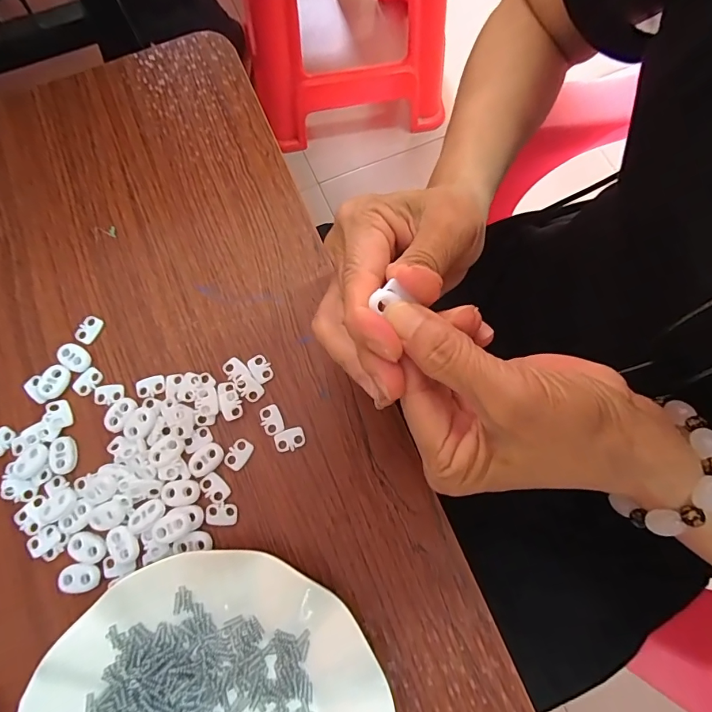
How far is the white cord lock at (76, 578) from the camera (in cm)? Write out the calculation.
Edges: (57, 579), (100, 579)
True size ≈ 2.5 cm
Size in pixels = 100 − 57 = 43 px
Focal length ≈ 430 px
Distance = focal length × true size / size in pixels = 430 × 2.5 / 43 = 25.0 cm
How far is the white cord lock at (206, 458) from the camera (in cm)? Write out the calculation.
Edges: (189, 470), (222, 449)
True size ≈ 2.4 cm
Size in pixels = √((222 − 189)² + (470 − 449)²) = 39 px
Distance = focal length × true size / size in pixels = 430 × 2.4 / 39 = 26.5 cm
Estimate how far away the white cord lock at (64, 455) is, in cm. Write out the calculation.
Edges: (63, 436), (63, 475)
True size ≈ 2.4 cm
Size in pixels = 475 − 436 = 39 px
Distance = focal length × true size / size in pixels = 430 × 2.4 / 39 = 26.5 cm
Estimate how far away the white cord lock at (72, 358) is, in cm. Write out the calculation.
Edges: (59, 347), (89, 367)
True size ≈ 2.4 cm
Size in pixels = √((89 − 59)² + (367 − 347)²) = 36 px
Distance = focal length × true size / size in pixels = 430 × 2.4 / 36 = 28.7 cm
